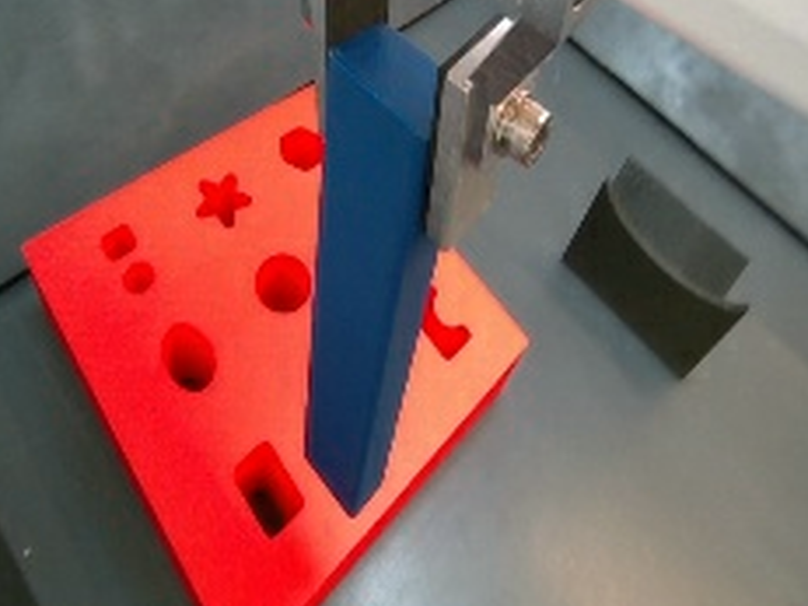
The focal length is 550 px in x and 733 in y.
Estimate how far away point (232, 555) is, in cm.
27.0
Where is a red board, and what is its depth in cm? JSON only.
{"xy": [180, 295], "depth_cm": 33.3}
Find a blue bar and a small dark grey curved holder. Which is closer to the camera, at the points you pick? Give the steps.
Blue bar: pixel (376, 253), depth ≈ 14.9 cm
Small dark grey curved holder: pixel (641, 250), depth ≈ 41.9 cm
Depths: 14.9 < 41.9
Closer to the camera: blue bar
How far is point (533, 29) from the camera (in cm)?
11.2
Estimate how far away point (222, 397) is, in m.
0.307
